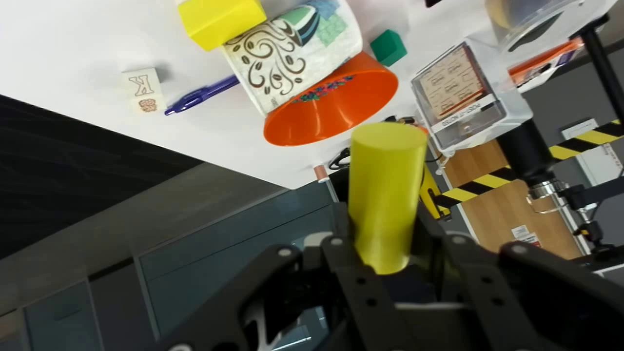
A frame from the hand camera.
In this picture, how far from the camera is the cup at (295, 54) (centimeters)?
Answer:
Approx. 30.8 centimeters
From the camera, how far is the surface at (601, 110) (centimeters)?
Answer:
Approx. 267.4 centimeters
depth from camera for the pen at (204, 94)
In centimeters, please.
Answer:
Approx. 40.0 centimeters
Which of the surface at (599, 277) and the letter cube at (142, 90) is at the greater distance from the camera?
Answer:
The letter cube at (142, 90)
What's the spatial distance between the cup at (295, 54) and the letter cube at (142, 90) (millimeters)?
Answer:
Approx. 149 millimeters
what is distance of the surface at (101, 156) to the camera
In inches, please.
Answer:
Approx. 74.0 inches
